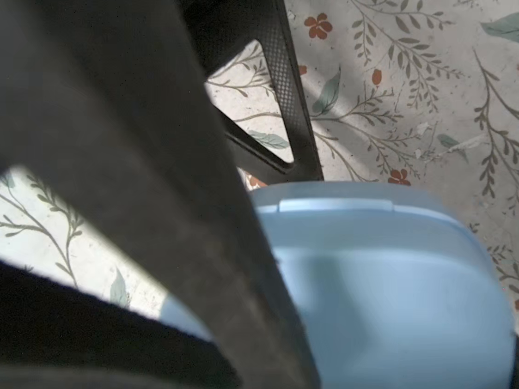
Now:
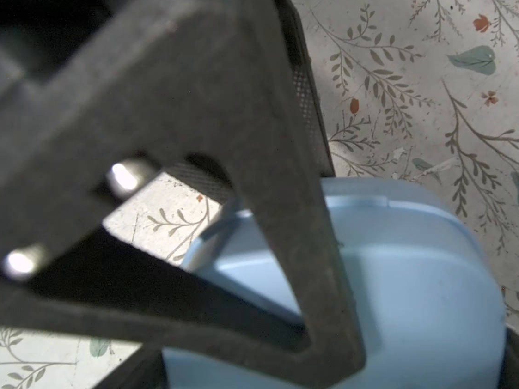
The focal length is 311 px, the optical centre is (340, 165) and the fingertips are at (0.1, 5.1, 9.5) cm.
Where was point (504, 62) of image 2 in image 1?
out of view
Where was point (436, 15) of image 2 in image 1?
out of view
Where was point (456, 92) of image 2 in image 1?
[489, 63]
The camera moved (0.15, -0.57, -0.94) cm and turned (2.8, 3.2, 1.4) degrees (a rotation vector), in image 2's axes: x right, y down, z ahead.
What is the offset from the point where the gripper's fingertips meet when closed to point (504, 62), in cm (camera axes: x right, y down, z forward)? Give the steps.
Same point in image 1: out of view, so can't triangulate
Depth by eye ≈ 22.0 cm
Right of the camera ≈ 11.7 cm
Down from the camera ≈ -6.8 cm
From the fingertips = (right, down, depth) − fingertips = (11.7, -6.8, 22.0) − (0.1, 5.1, 9.5) = (11.6, -11.9, 12.5) cm
Between the fingers? no
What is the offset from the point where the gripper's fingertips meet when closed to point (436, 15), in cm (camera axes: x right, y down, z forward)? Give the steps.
Same point in image 1: out of view, so can't triangulate
Depth by eye ≈ 22.0 cm
Right of the camera ≈ 6.8 cm
Down from the camera ≈ -9.9 cm
From the fingertips = (right, down, depth) − fingertips = (6.8, -9.9, 22.0) − (0.1, 5.1, 9.5) = (6.7, -15.0, 12.5) cm
Between the fingers? no
